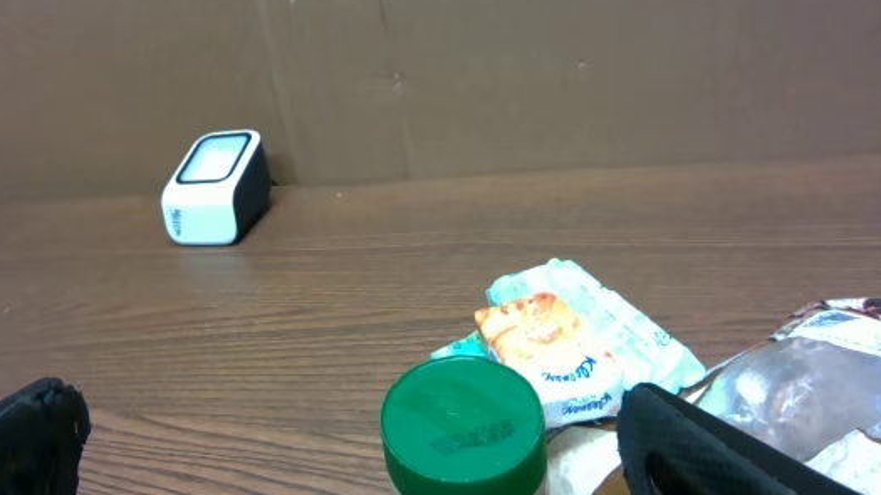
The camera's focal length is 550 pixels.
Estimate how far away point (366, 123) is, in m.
0.64
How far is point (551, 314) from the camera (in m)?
0.30
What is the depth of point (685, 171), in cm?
54.1
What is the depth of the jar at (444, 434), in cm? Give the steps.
True size ≈ 6.1 cm
Opposite edges: (381, 434), (544, 434)
Size in pixels = 544 - 381 = 163 px
Depth = focal length · true size / size in pixels = 550 · 6.1 / 163 = 20.6 cm
